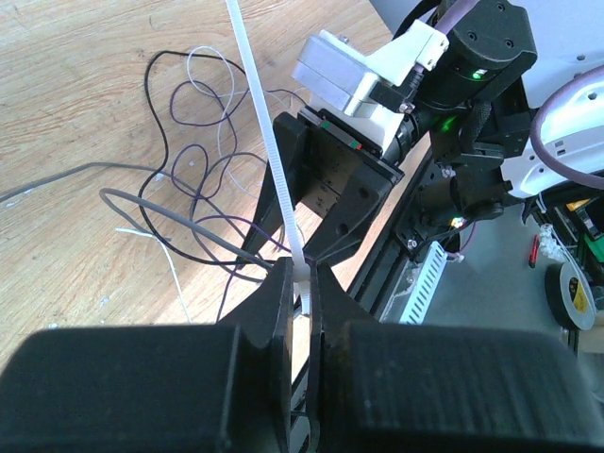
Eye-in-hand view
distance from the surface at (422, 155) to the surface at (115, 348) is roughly 66.0 cm
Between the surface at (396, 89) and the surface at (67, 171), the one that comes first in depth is the surface at (396, 89).
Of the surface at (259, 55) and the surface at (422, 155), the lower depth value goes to the surface at (259, 55).
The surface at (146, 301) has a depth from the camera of 32.5 cm.
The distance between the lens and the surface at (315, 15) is 55.7 cm.
